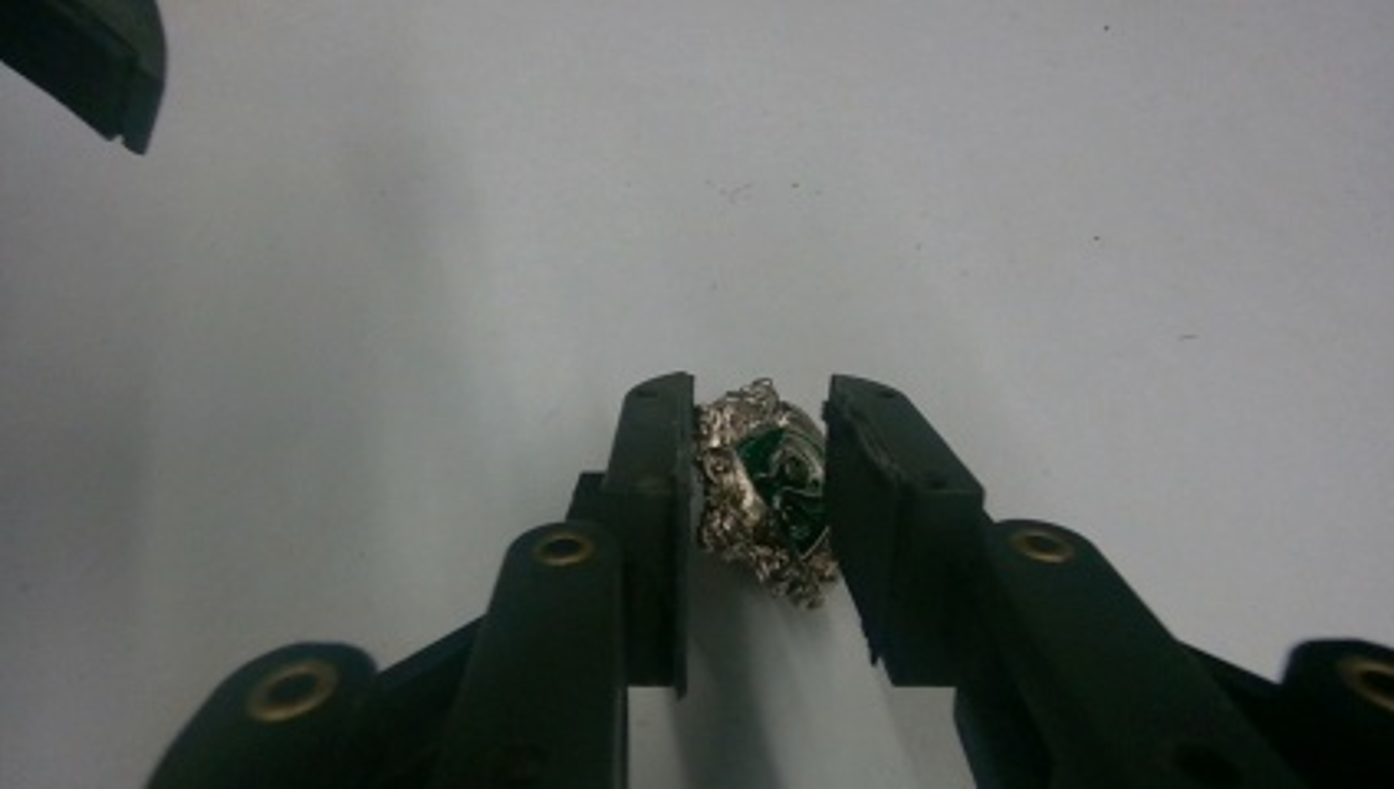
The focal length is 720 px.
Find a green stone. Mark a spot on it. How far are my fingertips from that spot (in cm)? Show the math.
Where the fingertips would meet: pixel (752, 435), depth ≈ 11.2 cm
Green stone: pixel (797, 521), depth ≈ 9.2 cm
Forward = object depth - fingertip depth = 9.2 - 11.2 = -2.0 cm
Right of the fingertips ≈ 0.4 cm
Down from the fingertips ≈ 1.0 cm
Straight-line distance = √(forward² + right² + down²) = √((-2.0)² + 0.4² + 1.0²) = 2.3 cm
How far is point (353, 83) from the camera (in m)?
0.16
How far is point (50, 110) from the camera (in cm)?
15.0
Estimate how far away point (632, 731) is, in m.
0.10
